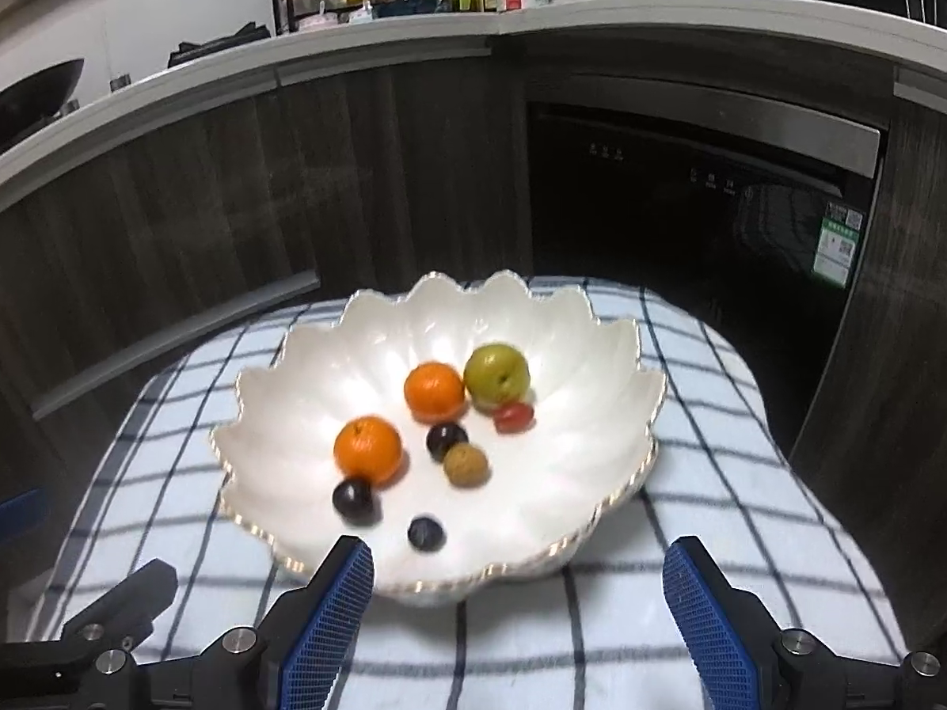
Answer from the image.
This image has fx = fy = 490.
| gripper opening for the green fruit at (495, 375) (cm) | 5 |
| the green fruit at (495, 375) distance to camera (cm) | 33 |
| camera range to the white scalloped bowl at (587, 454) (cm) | 31 |
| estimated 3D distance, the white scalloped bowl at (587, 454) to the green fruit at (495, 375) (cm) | 8 |
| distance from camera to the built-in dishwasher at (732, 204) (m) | 0.49 |
